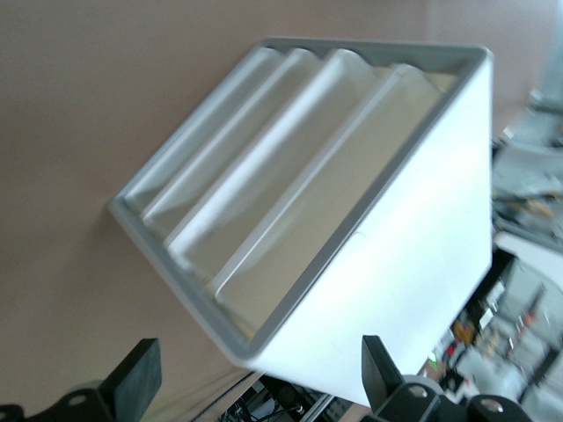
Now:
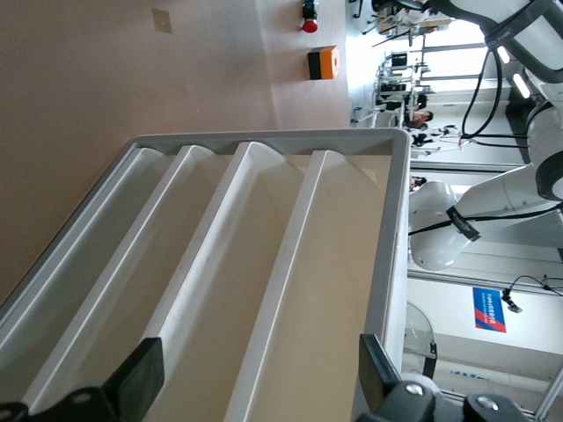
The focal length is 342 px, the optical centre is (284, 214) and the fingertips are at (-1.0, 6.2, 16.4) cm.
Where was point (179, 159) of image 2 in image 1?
[288, 60]
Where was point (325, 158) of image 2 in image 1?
[399, 72]
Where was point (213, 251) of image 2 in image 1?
[282, 136]
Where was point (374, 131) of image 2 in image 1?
[457, 49]
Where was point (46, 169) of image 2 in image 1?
[192, 56]
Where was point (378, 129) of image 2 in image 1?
[462, 47]
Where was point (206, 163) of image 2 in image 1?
[309, 65]
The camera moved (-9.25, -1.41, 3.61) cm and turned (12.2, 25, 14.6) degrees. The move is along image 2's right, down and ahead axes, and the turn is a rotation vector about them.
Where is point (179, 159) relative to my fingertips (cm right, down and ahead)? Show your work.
Same point in image 1: (288, 60)
Lens distortion: small
Corrected for the turn = (288, 60) rotated by (-12.2, -25, -14.6) degrees = (103, 153)
Parallax in x = 103 - 179 = -76 px
Pixels from centre = 103 - 284 = -181 px
Depth = (focal length · move right - pixels from centre · move ahead) / parallax = (342 · (-9.25) - (-181) · 3.61) / (-76) = (-3163.5 - (-653.41)) / (-76) = -2510.09 / (-76) = 33.0 cm
Right of the camera = (x - centre x) · depth / focal length = (179 - 284) · 33.0 / 342 = -10.1 cm
Down from the camera = (y - centre y) · depth / focal length = (159 - 214) · 33.0 / 342 = -5.3 cm
Offset = (right, down, depth) - fingertips = (-10.1, -5.3, 33.0) - (-1.0, 6.2, 16.4) = (-9.1, -11.5, 16.6) cm
Between the fingers? no
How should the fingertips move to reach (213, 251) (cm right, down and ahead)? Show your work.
Same point in image 1: (282, 136)
Lens distortion: small
Corrected for the turn = (282, 136) rotated by (-12.2, -25, -14.6) degrees = (113, 230)
Parallax in x = 113 - 213 = -100 px
Pixels from centre = 113 - 284 = -171 px
Depth = (focal length · move right - pixels from centre · move ahead) / parallax = (342 · (-9.25) - (-171) · 3.61) / (-100) = (-3163.5 - (-617.31)) / (-100) = -2546.19 / (-100) = 25.5 cm
Right of the camera = (x - centre x) · depth / focal length = (213 - 284) · 25.5 / 342 = -5.3 cm
Down from the camera = (y - centre y) · depth / focal length = (251 - 214) · 25.5 / 342 = 2.8 cm
Offset = (right, down, depth) - fingertips = (-5.3, 2.8, 25.5) - (-1.0, 6.2, 16.4) = (-4.3, -3.4, 9.1) cm
Between the fingers? no
